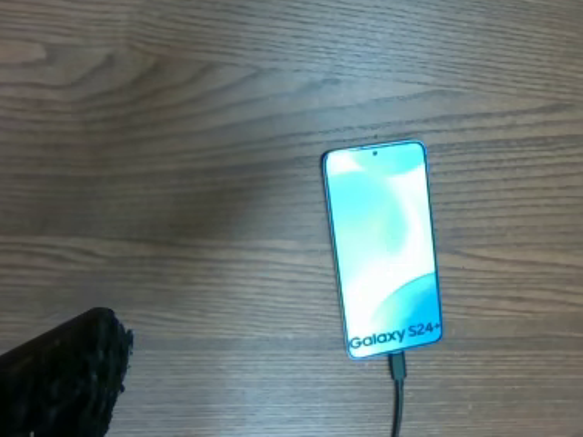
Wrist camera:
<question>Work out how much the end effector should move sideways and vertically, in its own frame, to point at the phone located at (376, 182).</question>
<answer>0.6 cm right; 10.2 cm down.</answer>
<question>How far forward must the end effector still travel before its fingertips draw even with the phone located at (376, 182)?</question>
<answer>Roughly 24.7 cm.</answer>
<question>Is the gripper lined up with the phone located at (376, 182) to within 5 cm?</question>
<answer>no</answer>
